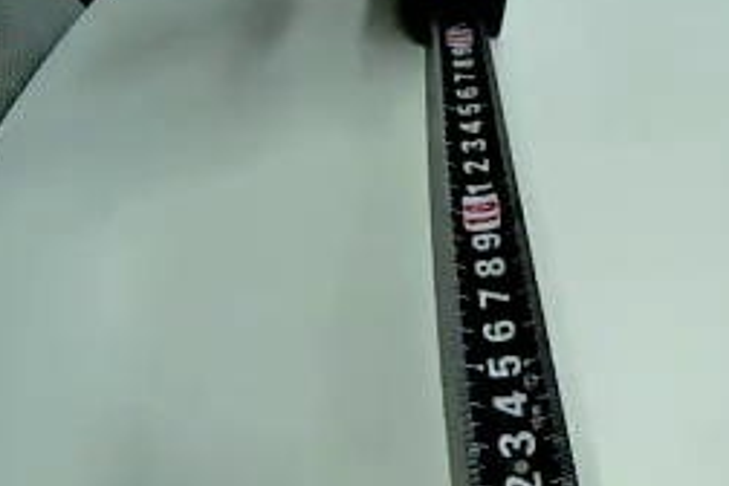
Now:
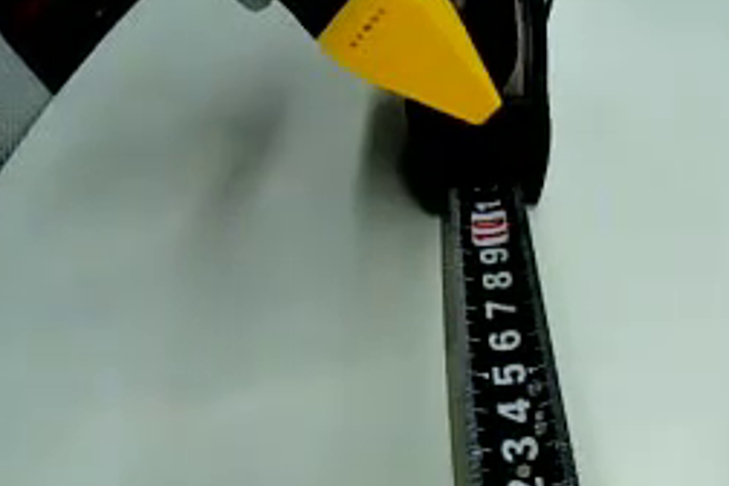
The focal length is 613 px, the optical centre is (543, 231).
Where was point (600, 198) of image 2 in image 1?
[545, 36]
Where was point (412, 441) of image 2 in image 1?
[400, 178]
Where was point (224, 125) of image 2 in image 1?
[246, 9]
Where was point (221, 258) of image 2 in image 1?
[251, 87]
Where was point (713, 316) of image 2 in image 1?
[629, 104]
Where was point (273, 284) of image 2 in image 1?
[294, 98]
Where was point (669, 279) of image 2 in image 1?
[596, 82]
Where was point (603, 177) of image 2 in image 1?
[548, 24]
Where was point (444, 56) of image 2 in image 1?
out of view
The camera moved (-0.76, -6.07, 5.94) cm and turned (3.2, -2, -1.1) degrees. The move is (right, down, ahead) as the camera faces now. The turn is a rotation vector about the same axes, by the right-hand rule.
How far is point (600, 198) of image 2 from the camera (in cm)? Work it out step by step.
Same point in image 1: (545, 36)
Lens distortion: too large to triangulate
Depth ~ 21.0 cm
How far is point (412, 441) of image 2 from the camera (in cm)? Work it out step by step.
Same point in image 1: (400, 178)
Lens distortion: too large to triangulate
Depth ~ 14.7 cm
